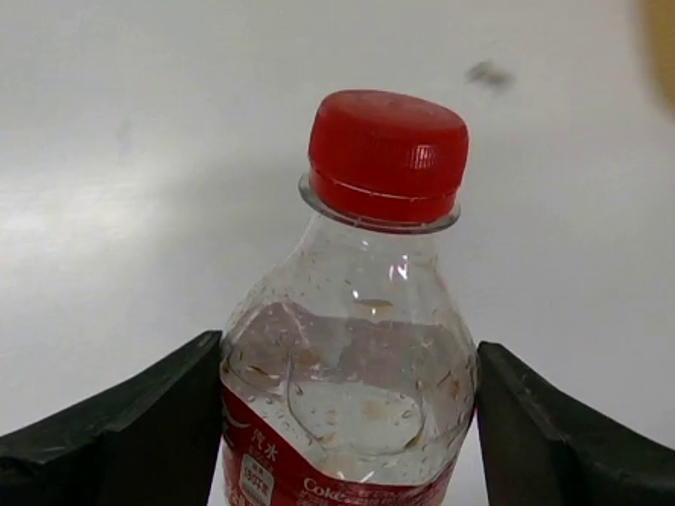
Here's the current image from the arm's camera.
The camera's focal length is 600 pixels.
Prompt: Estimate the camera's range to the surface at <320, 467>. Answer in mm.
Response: 121 mm

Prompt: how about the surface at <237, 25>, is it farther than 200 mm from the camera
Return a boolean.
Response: True

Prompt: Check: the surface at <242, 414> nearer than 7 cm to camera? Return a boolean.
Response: False

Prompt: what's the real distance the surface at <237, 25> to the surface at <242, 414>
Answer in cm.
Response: 29.5 cm

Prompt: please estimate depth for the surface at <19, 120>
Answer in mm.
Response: 344 mm

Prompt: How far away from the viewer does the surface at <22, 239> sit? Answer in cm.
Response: 34.9 cm

